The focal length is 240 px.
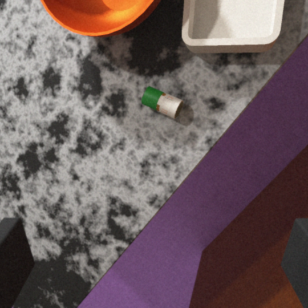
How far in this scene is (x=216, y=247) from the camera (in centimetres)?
98.4

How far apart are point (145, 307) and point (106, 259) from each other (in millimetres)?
1067

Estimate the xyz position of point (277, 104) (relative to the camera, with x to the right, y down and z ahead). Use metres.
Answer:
(0.491, -0.196, 0.964)

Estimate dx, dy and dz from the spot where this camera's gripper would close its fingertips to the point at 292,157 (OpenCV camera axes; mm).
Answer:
(554, -21, 872)

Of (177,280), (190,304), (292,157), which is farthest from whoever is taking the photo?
(177,280)

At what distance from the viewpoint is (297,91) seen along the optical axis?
0.938m

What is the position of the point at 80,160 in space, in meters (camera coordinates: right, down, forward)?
(-0.117, 0.011, 0.392)

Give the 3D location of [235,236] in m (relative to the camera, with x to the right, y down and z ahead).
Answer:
(0.301, 0.303, 0.893)

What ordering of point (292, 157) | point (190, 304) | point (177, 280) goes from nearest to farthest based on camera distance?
1. point (190, 304)
2. point (292, 157)
3. point (177, 280)

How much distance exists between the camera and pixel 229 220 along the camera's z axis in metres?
1.078

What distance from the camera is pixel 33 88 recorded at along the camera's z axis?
402mm

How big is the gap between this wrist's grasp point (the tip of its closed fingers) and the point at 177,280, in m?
1.245

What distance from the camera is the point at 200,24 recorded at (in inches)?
12.15

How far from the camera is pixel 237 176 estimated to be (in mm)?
1044

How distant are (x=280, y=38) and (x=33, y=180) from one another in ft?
1.400

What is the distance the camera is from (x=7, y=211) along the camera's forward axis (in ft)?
1.489

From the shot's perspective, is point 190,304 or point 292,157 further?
point 292,157

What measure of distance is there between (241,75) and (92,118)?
0.221m

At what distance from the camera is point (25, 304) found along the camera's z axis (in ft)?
1.538

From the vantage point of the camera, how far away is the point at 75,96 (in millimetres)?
380

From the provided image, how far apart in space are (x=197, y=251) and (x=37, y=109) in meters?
0.990

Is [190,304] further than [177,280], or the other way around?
[177,280]

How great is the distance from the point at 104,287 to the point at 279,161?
1.097m

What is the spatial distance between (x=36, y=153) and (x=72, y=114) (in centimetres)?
9.9
